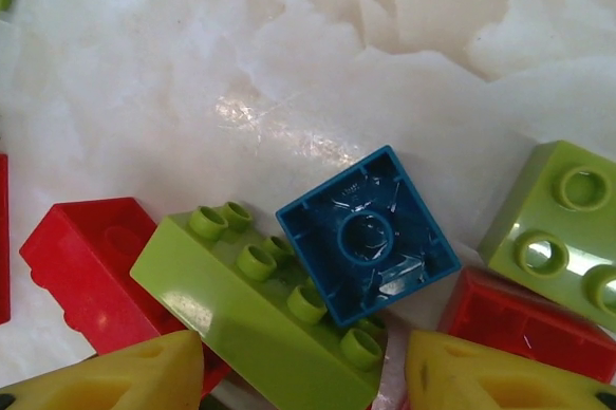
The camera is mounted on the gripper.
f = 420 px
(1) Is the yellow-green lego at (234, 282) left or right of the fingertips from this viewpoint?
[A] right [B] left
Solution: B
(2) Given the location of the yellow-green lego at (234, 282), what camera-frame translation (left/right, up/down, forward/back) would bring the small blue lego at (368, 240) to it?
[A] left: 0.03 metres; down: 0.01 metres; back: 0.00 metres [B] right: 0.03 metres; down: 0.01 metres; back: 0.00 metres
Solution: A
